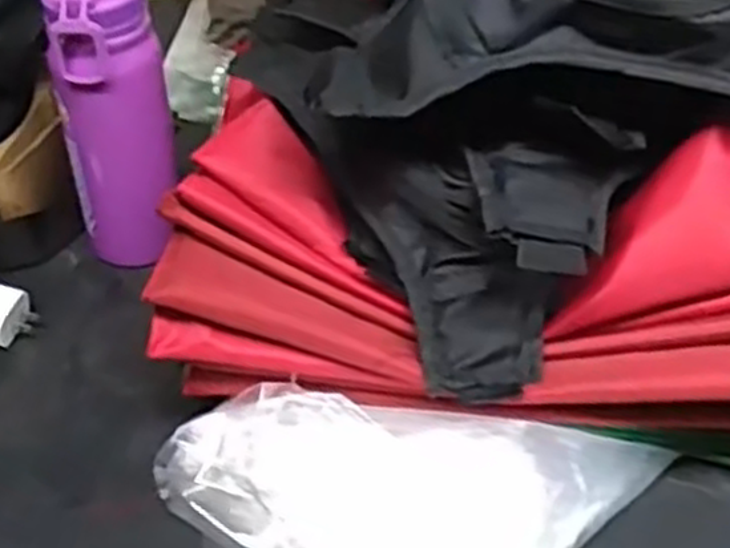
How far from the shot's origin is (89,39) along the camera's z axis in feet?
2.095

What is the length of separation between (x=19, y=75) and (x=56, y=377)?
25.6 centimetres

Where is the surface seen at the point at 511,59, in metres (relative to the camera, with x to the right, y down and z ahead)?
(0.074, -0.110, 0.522)

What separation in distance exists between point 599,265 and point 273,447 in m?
0.211

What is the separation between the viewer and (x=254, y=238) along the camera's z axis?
1.917 ft

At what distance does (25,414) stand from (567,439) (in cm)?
34.4

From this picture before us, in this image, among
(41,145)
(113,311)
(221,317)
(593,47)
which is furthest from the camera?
(41,145)

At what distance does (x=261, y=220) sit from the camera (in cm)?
58.5

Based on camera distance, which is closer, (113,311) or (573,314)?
(573,314)

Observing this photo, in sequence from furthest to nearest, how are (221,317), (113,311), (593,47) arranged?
1. (113,311)
2. (221,317)
3. (593,47)

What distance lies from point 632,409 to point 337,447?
0.161 meters

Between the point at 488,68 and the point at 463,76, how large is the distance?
13 millimetres

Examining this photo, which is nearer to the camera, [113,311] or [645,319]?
[645,319]

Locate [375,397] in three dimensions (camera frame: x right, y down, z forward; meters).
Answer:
(0.005, 0.070, 0.556)

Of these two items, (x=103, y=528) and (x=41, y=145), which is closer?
(x=103, y=528)

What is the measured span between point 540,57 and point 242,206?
0.615 ft

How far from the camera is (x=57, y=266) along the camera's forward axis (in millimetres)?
755

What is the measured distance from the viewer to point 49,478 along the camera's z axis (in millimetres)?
591

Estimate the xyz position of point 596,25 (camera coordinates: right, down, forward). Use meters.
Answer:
(0.115, -0.125, 0.516)

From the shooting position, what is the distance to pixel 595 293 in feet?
1.856

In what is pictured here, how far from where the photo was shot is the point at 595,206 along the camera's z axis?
1.830 feet

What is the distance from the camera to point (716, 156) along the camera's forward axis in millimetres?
564

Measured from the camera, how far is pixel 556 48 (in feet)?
1.717
